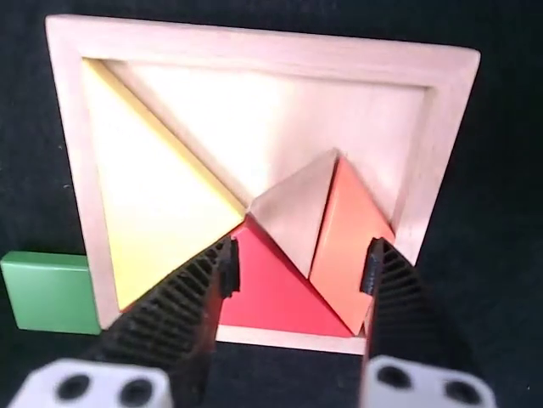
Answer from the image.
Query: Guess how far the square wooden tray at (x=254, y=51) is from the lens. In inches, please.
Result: The depth is 4.6 in.
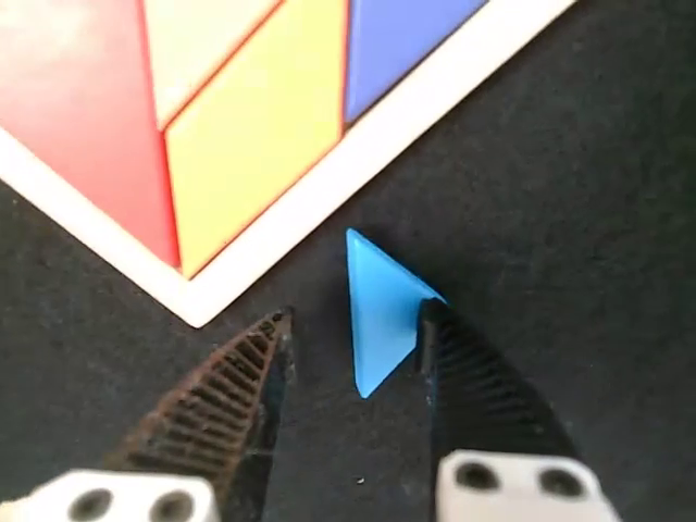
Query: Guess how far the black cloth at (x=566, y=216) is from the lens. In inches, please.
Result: The depth is 4.5 in.
